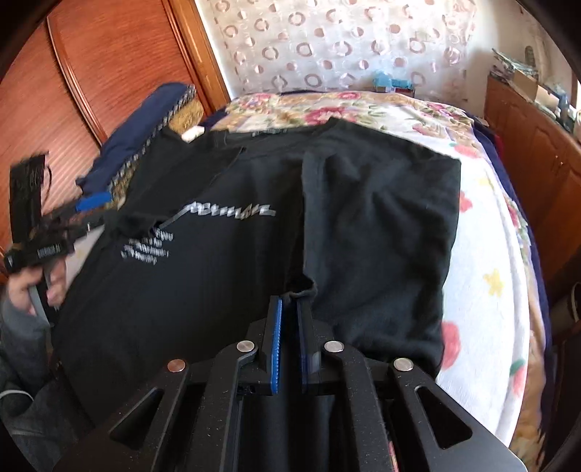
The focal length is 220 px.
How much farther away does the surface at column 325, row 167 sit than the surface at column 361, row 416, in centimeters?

15.5 cm

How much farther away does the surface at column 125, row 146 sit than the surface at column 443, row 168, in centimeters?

11.6 cm

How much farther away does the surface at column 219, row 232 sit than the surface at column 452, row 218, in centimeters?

5.1 cm

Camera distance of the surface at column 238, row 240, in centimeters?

17.3 cm

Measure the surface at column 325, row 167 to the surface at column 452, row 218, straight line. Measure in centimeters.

12.1 cm

